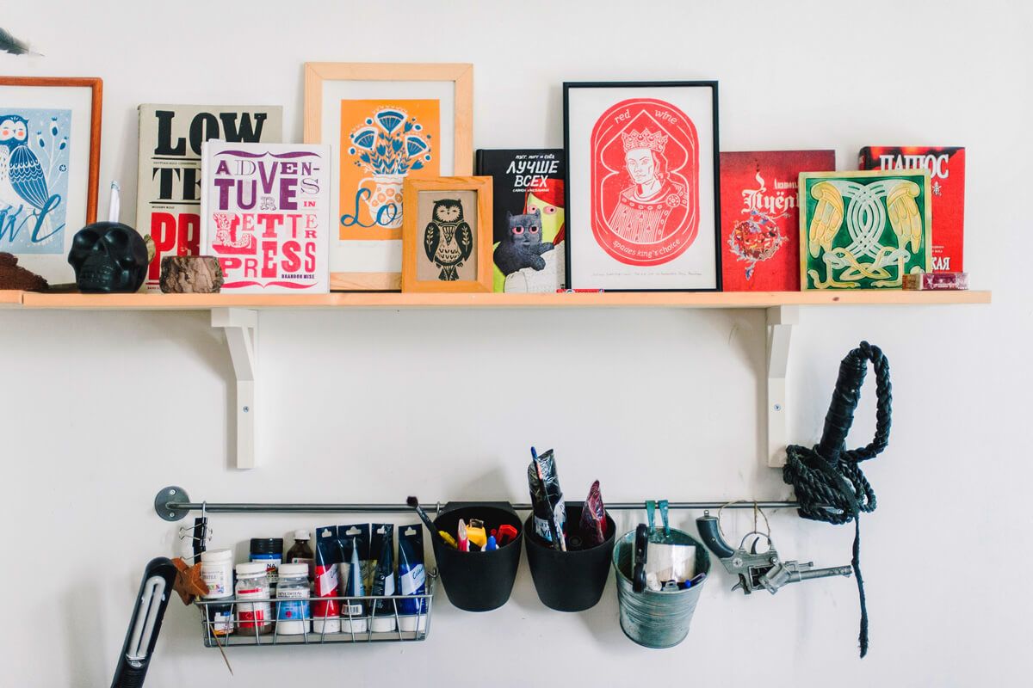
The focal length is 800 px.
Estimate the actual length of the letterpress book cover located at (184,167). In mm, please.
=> 258
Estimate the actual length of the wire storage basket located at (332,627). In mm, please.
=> 289
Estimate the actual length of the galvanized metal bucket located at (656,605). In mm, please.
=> 150
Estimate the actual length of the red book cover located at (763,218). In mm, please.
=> 190
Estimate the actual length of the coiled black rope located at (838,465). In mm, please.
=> 401
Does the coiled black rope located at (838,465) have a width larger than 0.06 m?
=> yep
